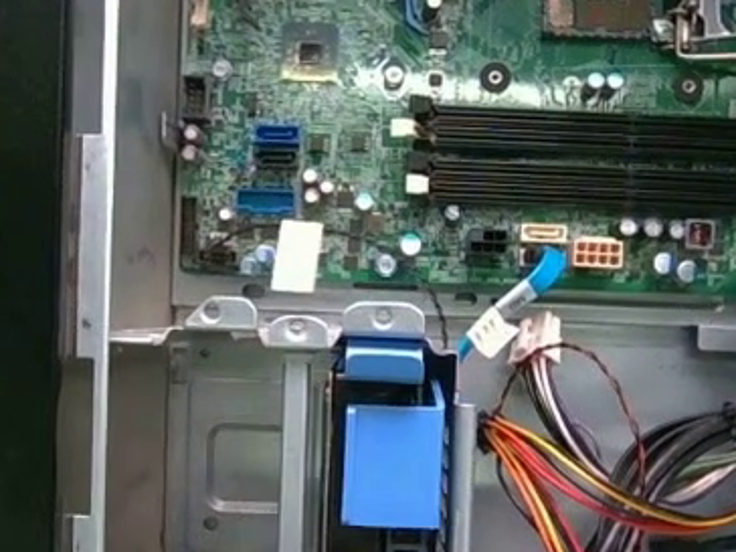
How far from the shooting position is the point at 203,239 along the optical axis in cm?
31.1

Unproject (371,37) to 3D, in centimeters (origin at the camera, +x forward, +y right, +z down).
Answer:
(31.7, 0.1, -9.2)

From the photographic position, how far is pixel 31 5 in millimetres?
157

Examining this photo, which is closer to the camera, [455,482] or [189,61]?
[455,482]

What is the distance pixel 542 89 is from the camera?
0.316 metres

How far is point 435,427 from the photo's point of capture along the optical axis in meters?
0.169

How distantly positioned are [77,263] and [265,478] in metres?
0.183

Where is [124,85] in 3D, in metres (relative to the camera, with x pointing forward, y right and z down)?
(0.247, -0.074, -0.057)

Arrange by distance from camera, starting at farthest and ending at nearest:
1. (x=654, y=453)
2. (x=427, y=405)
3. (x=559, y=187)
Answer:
(x=559, y=187), (x=654, y=453), (x=427, y=405)

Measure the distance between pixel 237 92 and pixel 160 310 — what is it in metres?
0.089

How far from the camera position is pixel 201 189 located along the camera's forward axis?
0.312m

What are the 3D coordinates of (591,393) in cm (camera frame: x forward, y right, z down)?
(31.9, 9.0, 4.7)

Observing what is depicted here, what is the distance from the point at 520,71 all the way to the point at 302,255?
0.125m

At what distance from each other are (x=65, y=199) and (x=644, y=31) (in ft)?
0.793

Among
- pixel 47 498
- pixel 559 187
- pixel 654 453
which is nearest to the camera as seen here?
pixel 47 498

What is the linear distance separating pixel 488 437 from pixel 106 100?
178mm

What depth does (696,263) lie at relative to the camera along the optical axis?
0.312 m

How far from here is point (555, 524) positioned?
0.252 m

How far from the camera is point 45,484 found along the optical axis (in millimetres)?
152

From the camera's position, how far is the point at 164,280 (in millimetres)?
303

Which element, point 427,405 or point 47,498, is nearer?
point 47,498

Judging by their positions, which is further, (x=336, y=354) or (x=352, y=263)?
(x=352, y=263)

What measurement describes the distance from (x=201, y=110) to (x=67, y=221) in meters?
0.159
